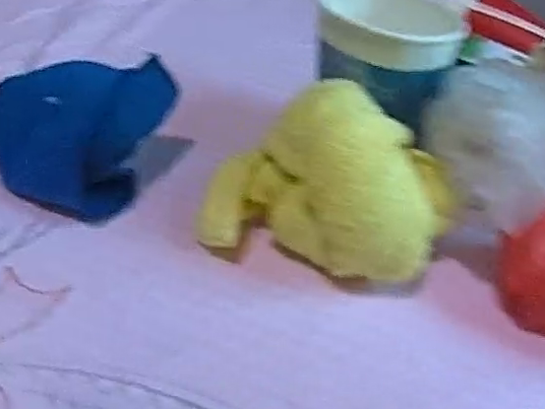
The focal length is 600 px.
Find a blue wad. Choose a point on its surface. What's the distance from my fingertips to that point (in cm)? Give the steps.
Where the fingertips would meet: pixel (238, 406), depth ≈ 13.1 cm
Blue wad: pixel (82, 133), depth ≈ 23.9 cm
Ahead = object depth − fingertip depth = 23.9 − 13.1 = 10.8 cm
Right of the fingertips ≈ -6.4 cm
Down from the fingertips ≈ -8.2 cm
Total distance = √(ahead² + right² + down²) = √(10.8² + (-6.4)² + (-8.2)²) = 15.0 cm
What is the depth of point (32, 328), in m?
0.210
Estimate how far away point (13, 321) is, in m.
0.212
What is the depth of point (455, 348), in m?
0.217
